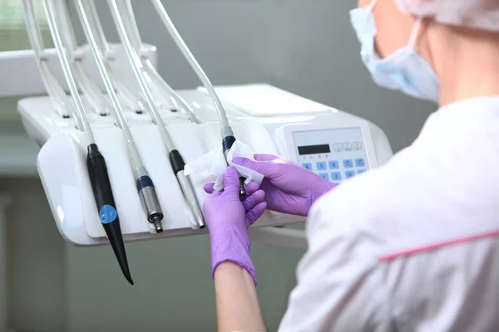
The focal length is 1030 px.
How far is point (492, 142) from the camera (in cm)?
114.3
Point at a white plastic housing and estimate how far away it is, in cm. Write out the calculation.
Location: (155, 159)
Edges: (41, 177), (380, 129)
Span in pixels = sqrt((380 - 41)^2 + (177 - 129)^2) = 342 px
True span: about 52.9 cm
Distance from the camera = focal length * true span / span in pixels = 1030 * 52.9 / 342 = 159.3 cm
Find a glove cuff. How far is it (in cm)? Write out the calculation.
Location: (232, 251)
Edges: (211, 238), (255, 270)
Span in pixels = sqrt((255 - 211)^2 + (270 - 238)^2) = 54 px
True span: about 7.8 cm
Distance from the camera = focal length * true span / span in pixels = 1030 * 7.8 / 54 = 148.8 cm
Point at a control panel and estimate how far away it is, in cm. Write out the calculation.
Location: (332, 153)
Edges: (294, 145), (367, 159)
Span in pixels = sqrt((367 - 294)^2 + (159 - 145)^2) = 74 px
True span: about 11.9 cm
Distance from the camera = focal length * true span / span in pixels = 1030 * 11.9 / 74 = 165.6 cm
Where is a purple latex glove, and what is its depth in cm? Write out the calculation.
Location: (232, 221)
Edges: (231, 261), (234, 168)
Span in pixels = sqrt((234 - 231)^2 + (261 - 168)^2) = 93 px
True span: about 13.5 cm
Distance from the camera = focal length * true span / span in pixels = 1030 * 13.5 / 93 = 149.5 cm
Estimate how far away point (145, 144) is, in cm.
157.6
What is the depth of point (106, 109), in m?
1.737
